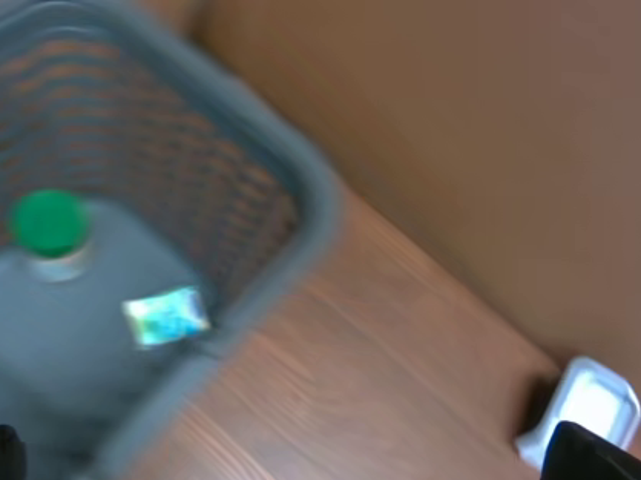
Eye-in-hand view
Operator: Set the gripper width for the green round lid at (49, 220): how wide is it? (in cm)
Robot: 7.0
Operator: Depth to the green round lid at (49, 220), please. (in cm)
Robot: 46.7
